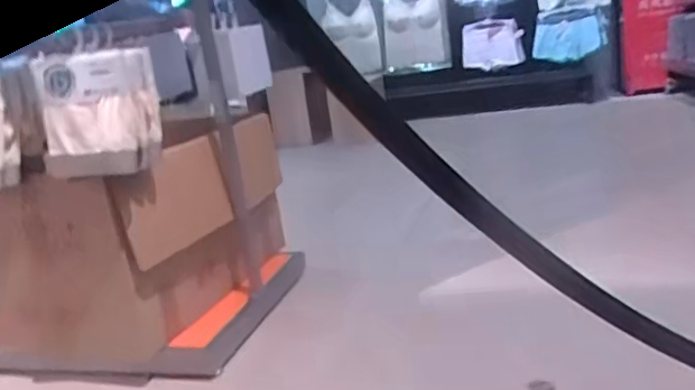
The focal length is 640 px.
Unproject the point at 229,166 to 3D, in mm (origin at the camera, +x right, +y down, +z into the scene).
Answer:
(-219, -53, 1184)

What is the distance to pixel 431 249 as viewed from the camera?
1.611m

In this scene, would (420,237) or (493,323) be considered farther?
(420,237)

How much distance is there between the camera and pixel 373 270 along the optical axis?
63.27 inches

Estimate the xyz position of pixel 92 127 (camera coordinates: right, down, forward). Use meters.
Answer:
(-0.366, -0.097, 0.917)

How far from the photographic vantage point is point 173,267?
116.0cm

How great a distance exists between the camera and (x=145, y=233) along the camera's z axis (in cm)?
105.7

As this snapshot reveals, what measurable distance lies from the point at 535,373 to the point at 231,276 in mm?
594

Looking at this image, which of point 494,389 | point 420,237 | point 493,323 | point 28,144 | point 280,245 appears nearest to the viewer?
point 494,389

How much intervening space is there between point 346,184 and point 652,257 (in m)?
0.775

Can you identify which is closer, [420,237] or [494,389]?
[494,389]

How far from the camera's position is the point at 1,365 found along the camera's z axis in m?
1.174

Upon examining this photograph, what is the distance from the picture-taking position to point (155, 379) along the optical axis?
1.063 metres

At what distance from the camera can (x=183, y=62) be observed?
1418 millimetres

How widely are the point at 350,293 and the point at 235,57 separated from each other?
0.614m

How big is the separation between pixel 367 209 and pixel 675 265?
74.3 centimetres

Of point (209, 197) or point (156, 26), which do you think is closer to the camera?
point (209, 197)

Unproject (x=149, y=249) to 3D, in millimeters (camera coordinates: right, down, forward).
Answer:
(-342, 94, 1104)

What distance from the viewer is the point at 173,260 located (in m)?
1.147

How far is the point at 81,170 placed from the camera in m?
0.932

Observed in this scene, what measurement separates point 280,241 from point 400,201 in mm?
437

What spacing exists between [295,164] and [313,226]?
178 mm

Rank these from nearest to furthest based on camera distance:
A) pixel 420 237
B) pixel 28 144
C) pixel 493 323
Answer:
1. pixel 28 144
2. pixel 493 323
3. pixel 420 237
